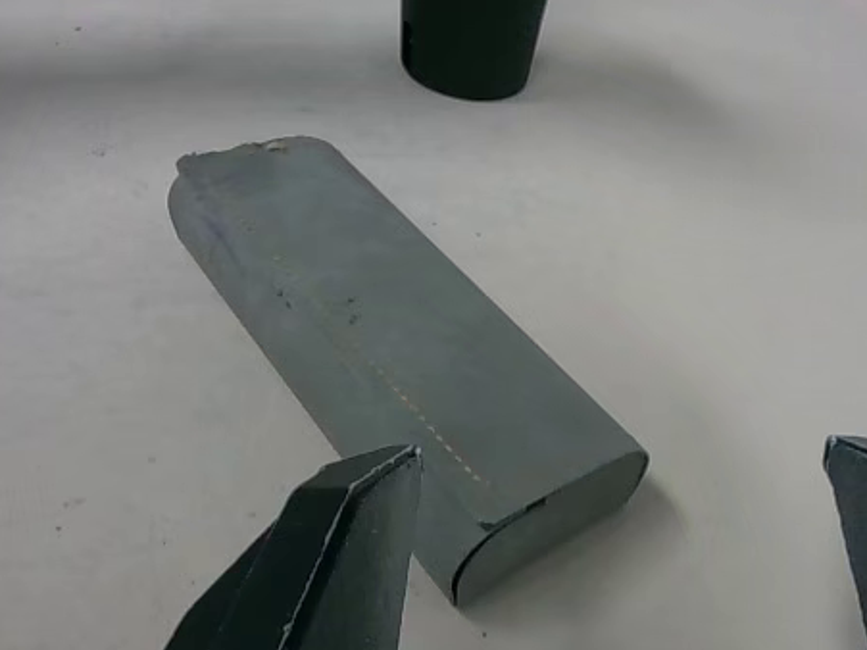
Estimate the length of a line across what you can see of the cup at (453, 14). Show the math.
True span ~ 5.5 cm
Opposite edges: (400, 14), (543, 14)
Apparent span = 543 - 400 = 143 px
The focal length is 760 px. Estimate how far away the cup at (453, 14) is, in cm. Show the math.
Depth = focal length * true span / apparent span = 760 * 5.5 / 143 = 29.2 cm
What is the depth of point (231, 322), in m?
0.206
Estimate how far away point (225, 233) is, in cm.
18.5
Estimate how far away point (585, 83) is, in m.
0.338
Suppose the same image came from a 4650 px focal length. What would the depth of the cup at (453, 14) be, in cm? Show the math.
Depth = focal length * true span / apparent span = 4650 * 5.5 / 143 = 178.8 cm
